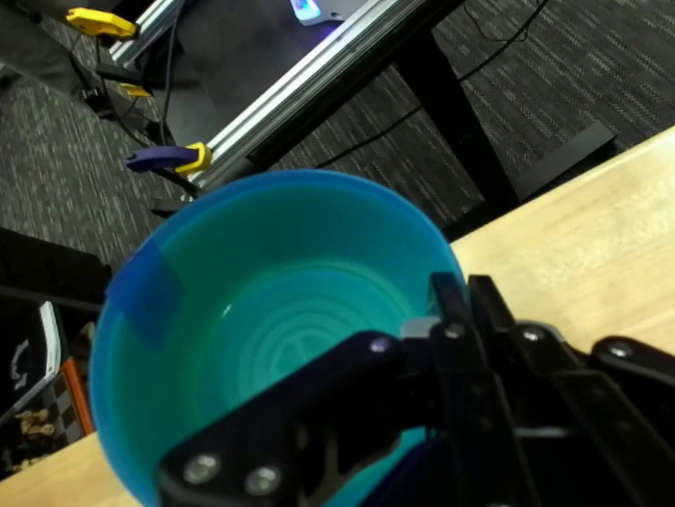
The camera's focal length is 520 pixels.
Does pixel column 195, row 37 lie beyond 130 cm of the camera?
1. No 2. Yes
1
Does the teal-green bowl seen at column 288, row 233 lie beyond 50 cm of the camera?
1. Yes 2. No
2
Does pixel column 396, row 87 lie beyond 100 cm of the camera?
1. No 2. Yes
2
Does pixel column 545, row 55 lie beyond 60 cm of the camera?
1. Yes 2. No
1
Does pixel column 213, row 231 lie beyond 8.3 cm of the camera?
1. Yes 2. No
1
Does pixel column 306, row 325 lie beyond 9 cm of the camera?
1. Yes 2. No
1
